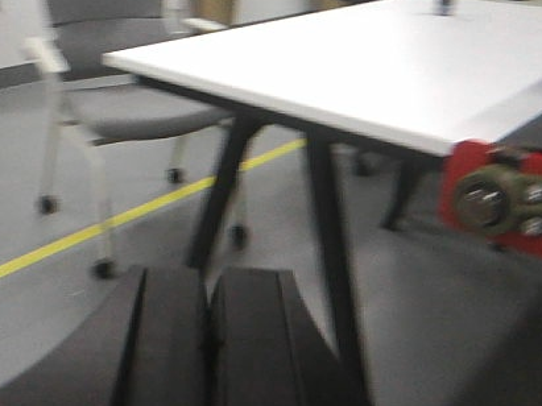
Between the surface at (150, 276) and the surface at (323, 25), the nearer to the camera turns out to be the surface at (150, 276).
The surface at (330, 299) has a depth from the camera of 4 feet.
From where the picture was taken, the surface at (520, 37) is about 4 feet away.
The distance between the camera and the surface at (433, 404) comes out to 5 feet.
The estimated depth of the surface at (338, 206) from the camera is 4 feet.
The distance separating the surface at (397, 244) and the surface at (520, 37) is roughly 3 feet.
